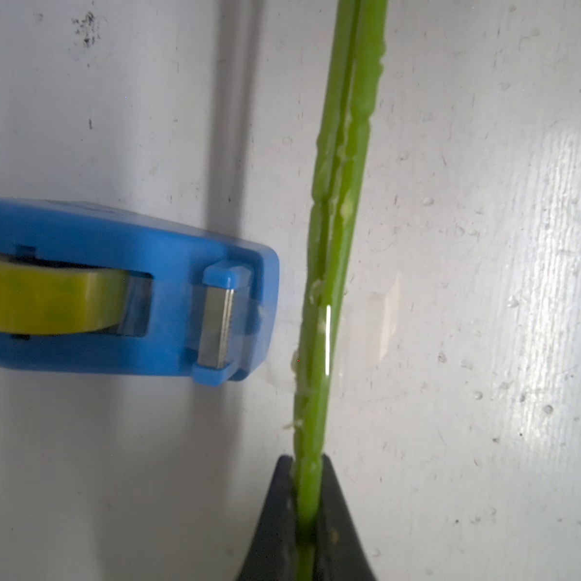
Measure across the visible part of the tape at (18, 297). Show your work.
True size ~ 2.0 cm
Edge pixels: (35, 334), (45, 264)
Apparent size = sqrt((45 - 35)**2 + (334 - 264)**2) = 71 px
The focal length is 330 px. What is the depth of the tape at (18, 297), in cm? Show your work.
Distance from the camera = focal length * true size / apparent size = 330 * 2.0 / 71 = 9.3 cm
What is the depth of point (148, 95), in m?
0.15
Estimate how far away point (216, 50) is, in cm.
14.1
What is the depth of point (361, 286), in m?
0.14
